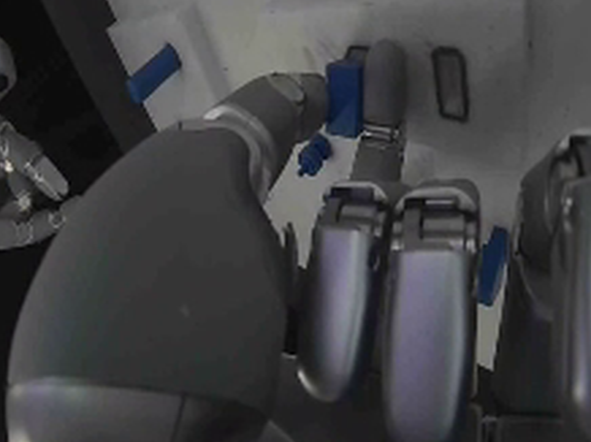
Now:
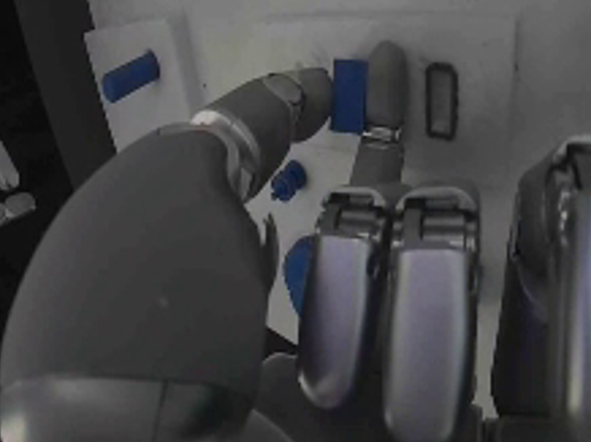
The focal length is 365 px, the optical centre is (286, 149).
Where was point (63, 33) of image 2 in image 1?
[89, 25]
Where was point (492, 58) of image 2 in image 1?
[500, 42]
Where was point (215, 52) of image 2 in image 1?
[229, 39]
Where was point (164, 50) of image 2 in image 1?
[180, 42]
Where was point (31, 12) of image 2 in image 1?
[56, 8]
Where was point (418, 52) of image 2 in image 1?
[422, 38]
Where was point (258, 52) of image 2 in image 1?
[267, 41]
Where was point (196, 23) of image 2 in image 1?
[206, 11]
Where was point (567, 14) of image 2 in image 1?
out of view
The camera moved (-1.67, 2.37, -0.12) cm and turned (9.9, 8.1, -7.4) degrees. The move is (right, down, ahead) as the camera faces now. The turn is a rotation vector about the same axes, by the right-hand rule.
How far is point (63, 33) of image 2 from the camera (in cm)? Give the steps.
In image 1: (89, 25)
Lens distortion: too large to triangulate
Estimated depth ≈ 39.0 cm
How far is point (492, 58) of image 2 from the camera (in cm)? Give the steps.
In image 1: (500, 42)
Lens distortion: too large to triangulate
Estimated depth ≈ 10.8 cm
